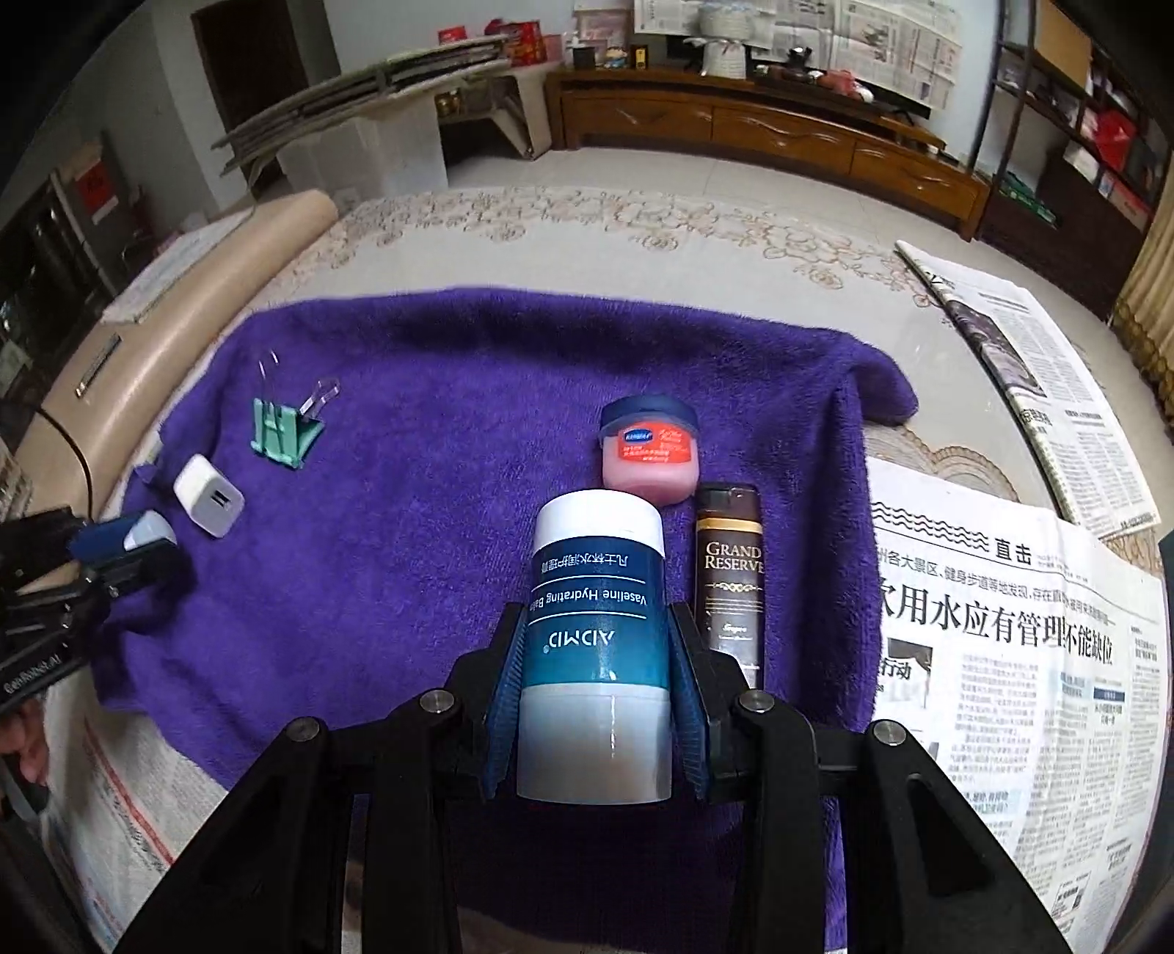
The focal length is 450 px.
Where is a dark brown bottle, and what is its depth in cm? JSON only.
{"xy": [731, 574], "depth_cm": 13.2}
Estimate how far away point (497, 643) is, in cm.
9.1
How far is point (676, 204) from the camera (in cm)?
29.1
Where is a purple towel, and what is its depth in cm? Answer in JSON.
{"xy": [360, 568], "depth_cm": 15.0}
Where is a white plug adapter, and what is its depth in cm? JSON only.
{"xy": [213, 505], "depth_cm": 15.3}
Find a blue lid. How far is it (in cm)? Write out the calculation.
Position in the image: (642, 405)
Edge pixels: (602, 410), (696, 415)
Size in pixels = sqrt((696 - 602)**2 + (415 - 410)**2) = 94 px
True size ~ 3.3 cm
Distance = focal length * true size / size in pixels = 450 * 3.3 / 94 = 15.8 cm
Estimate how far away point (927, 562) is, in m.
0.142
